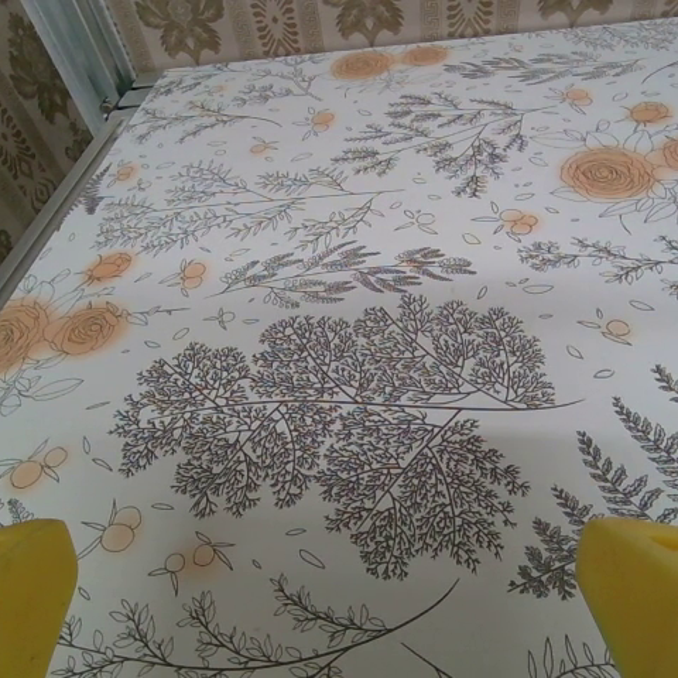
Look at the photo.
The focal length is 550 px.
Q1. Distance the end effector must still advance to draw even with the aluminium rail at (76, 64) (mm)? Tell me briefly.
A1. Looks like 393 mm.

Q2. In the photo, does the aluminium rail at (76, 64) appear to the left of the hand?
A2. Yes

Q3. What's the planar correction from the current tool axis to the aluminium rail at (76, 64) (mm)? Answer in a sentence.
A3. Move 200 mm left and 80 mm up.

